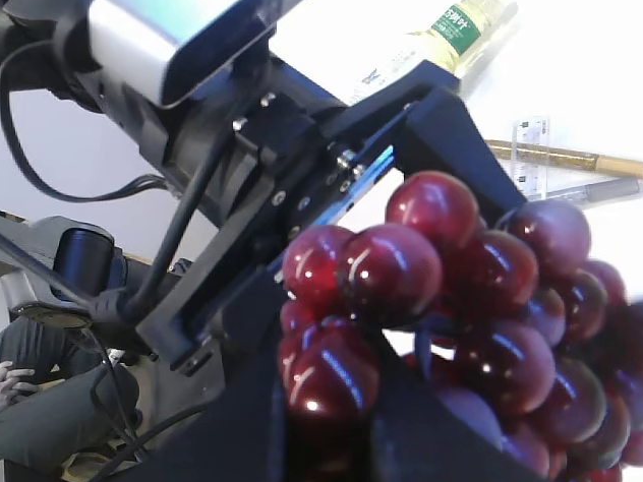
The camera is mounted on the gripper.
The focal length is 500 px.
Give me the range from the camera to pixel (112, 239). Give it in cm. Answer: 55.3 cm
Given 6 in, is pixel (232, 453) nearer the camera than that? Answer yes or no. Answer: Yes
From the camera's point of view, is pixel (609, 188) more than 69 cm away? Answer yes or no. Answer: No
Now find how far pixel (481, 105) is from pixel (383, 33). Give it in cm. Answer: 18.5 cm
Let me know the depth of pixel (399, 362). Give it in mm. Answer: 94 mm
